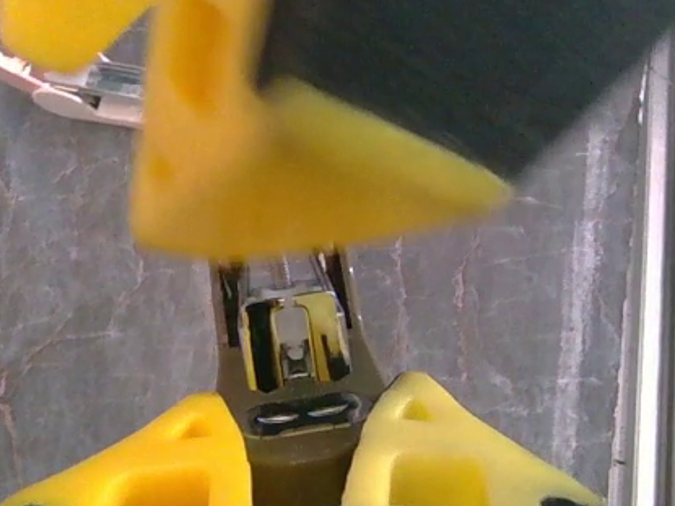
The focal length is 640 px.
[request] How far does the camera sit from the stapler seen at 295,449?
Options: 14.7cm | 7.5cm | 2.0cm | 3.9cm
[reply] 7.5cm
